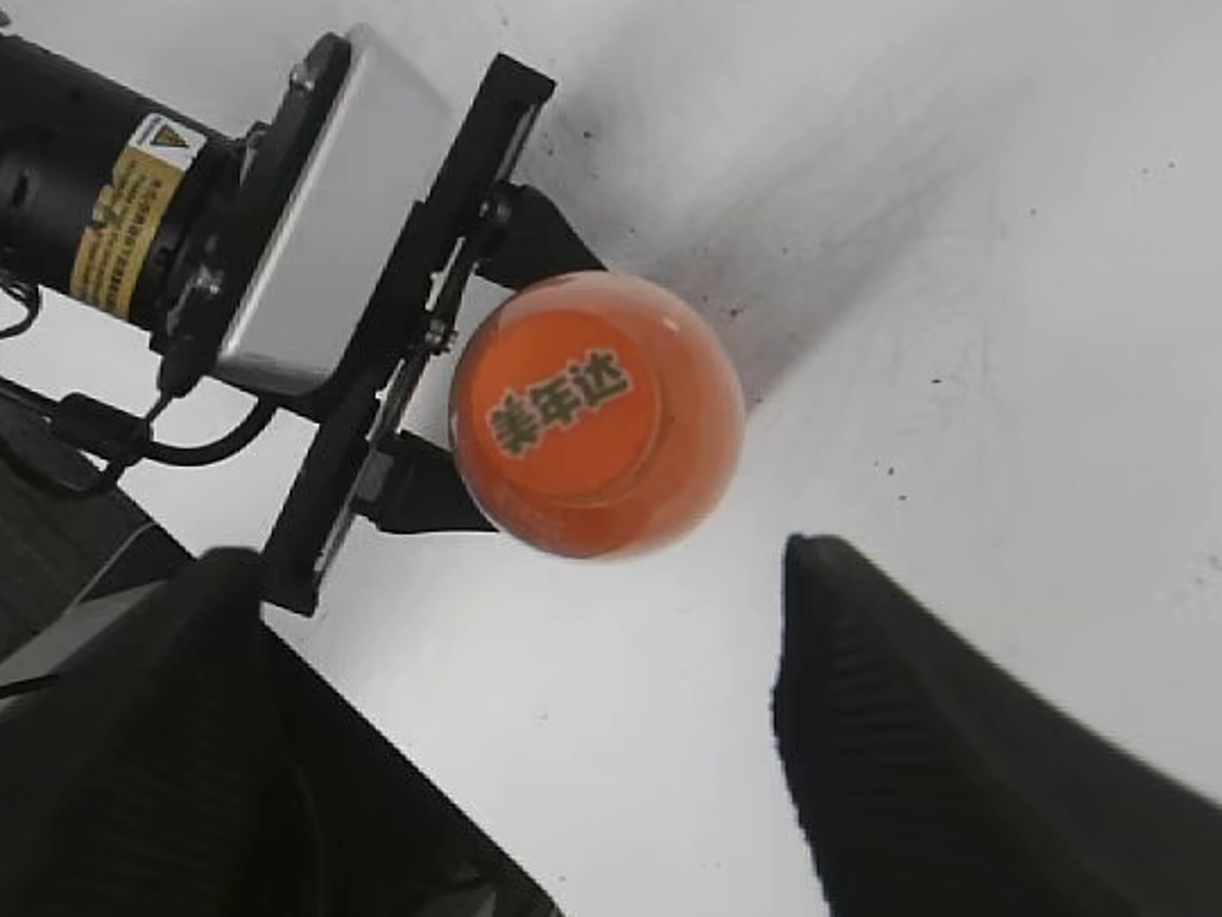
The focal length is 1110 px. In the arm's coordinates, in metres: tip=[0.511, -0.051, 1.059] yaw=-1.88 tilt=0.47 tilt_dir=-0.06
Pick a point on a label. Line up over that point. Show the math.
Label: pixel (130, 211)
Going straight down, the gripper lands at: (564, 559)
Offset right in the image ≈ -0.110 m
Offset up in the image ≈ 0.074 m
Image right, in the arm's axes = (cos(yaw), sin(yaw)) = (cos(-1.88), sin(-1.88)) = (-0.304, -0.953)
Image up, in the arm's axes = (-sin(yaw), cos(yaw)) = (0.953, -0.304)
Move = offset right · image right + offset up · image up = -0.110 · (-0.304, -0.953) + 0.074 · (0.953, -0.304) = (0.104, 0.082) m
Target = tip + move = (0.511, -0.051) + (0.104, 0.082) = (0.615, 0.031) m
Length of the move = √(0.104² + 0.082²) = 0.132 m
Lined up to begin with (within 0.02 m)? 0.132 ≥ 0.02, so no
